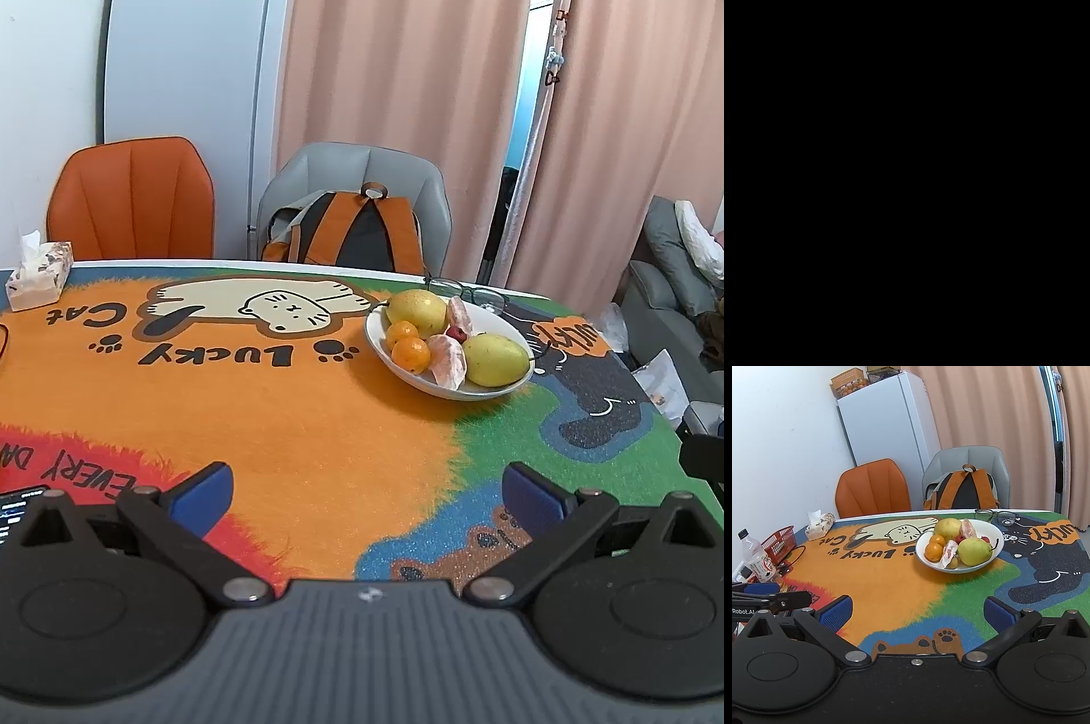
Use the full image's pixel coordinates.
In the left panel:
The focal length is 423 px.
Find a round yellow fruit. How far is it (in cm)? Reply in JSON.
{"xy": [419, 307], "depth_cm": 49.7}
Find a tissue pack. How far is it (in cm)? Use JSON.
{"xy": [40, 272], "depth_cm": 46.7}
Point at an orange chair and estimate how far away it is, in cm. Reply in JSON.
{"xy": [132, 201], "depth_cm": 97.1}
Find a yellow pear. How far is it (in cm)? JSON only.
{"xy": [495, 360], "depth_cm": 43.7}
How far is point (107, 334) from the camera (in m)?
0.46
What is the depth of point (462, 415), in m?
0.44
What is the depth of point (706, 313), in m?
1.56
